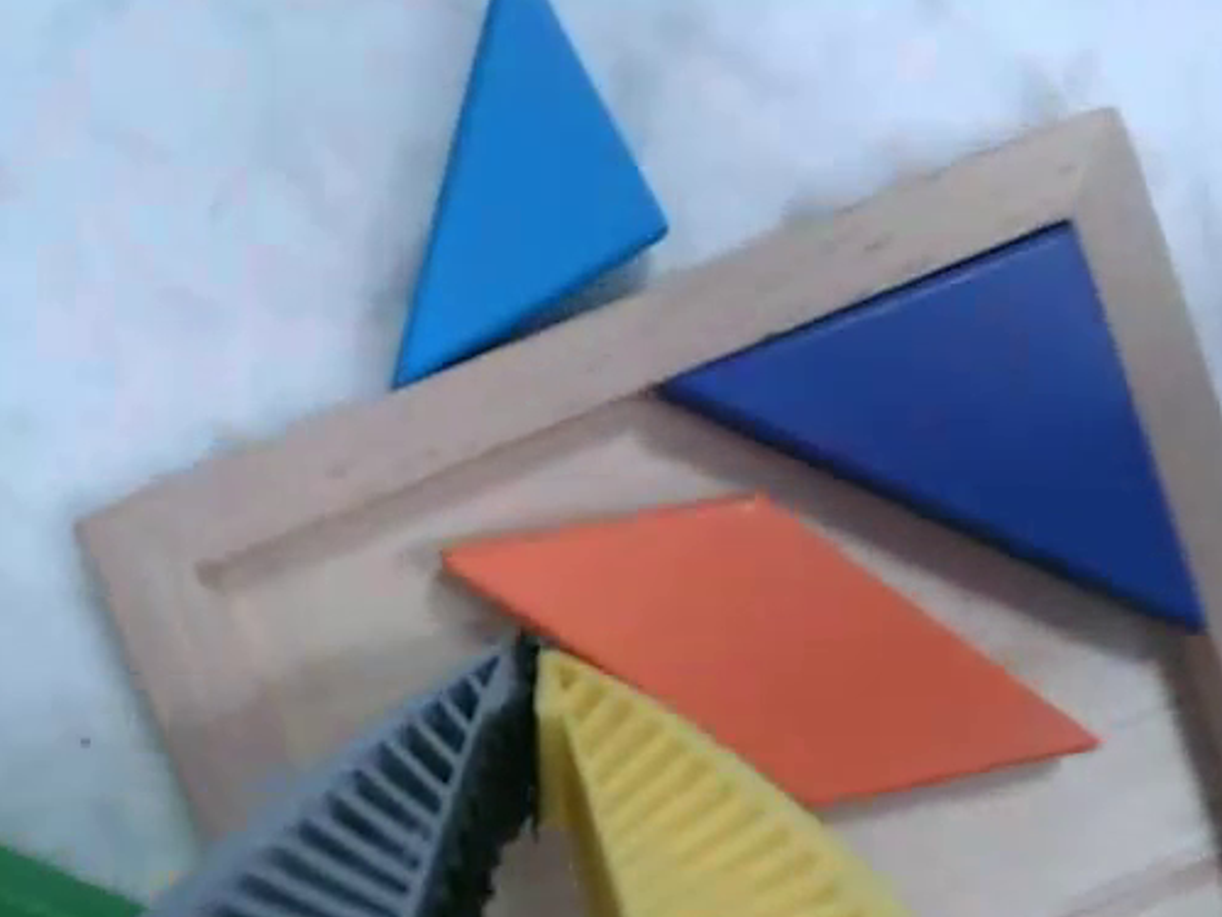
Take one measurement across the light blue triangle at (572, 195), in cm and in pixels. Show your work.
True size ~ 2.4 cm
Edge pixels: (445, 162), (665, 220)
Size in pixels = sqrt((665 - 445)**2 + (220 - 162)**2) = 228 px
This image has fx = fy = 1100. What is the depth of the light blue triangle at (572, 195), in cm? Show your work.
Depth = focal length * true size / size in pixels = 1100 * 2.4 / 228 = 11.6 cm
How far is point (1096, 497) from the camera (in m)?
0.121
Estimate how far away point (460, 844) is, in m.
0.099
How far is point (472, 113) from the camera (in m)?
0.115
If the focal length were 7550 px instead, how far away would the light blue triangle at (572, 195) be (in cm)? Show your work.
Depth = focal length * true size / size in pixels = 7550 * 2.4 / 228 = 79.5 cm
